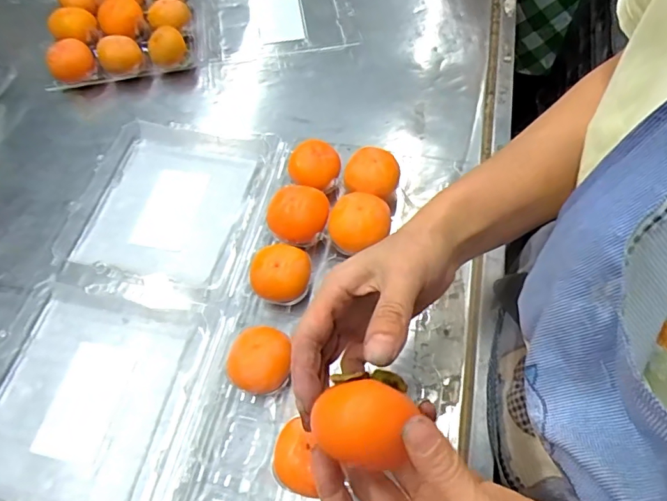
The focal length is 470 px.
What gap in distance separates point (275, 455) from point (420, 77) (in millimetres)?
471

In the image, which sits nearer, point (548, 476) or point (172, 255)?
point (548, 476)

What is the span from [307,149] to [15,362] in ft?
1.139

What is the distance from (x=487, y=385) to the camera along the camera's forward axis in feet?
1.261

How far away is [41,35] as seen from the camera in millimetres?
746

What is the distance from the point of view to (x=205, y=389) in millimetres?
417

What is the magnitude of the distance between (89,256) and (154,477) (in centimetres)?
22.8

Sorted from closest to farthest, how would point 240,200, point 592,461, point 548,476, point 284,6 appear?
1. point 592,461
2. point 548,476
3. point 240,200
4. point 284,6

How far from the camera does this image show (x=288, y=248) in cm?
43.6

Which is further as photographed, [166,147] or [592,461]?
[166,147]

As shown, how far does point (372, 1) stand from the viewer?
25.37 inches

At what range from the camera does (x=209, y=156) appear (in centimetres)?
54.3

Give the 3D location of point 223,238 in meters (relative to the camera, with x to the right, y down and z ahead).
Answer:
(-0.116, -0.012, 0.495)

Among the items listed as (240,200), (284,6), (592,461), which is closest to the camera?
(592,461)

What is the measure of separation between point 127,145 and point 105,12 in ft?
0.604

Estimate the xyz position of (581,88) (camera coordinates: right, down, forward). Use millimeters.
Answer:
(182, -119, 345)

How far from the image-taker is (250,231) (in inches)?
19.27

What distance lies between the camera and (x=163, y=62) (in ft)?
1.934

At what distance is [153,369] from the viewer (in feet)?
1.417

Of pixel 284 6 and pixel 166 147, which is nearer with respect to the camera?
pixel 166 147

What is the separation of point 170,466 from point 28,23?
709mm

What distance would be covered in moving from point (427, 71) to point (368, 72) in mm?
75

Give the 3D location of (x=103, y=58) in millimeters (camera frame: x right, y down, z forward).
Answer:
(-286, -239, 583)
